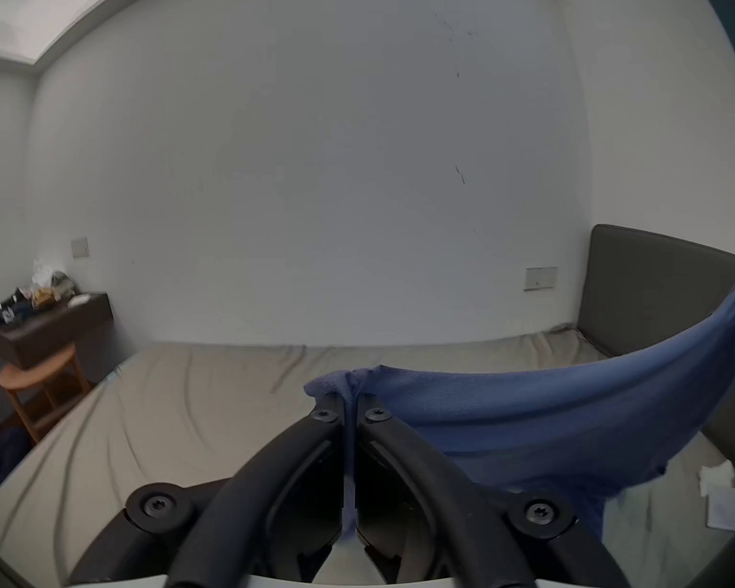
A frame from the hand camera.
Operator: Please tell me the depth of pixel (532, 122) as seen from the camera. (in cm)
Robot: roughly 80 centimeters
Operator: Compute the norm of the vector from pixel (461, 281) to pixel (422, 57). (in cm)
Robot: roughly 85 centimeters
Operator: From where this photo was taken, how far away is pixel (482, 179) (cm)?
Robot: roughly 87 centimeters
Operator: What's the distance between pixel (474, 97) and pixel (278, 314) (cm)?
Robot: roughly 110 centimeters
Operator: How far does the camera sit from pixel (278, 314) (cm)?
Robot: roughly 100 centimeters
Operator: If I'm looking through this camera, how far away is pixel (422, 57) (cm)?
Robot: roughly 72 centimeters
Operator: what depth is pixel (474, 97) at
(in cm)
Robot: roughly 77 centimeters
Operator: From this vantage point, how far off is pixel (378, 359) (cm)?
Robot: roughly 96 centimeters
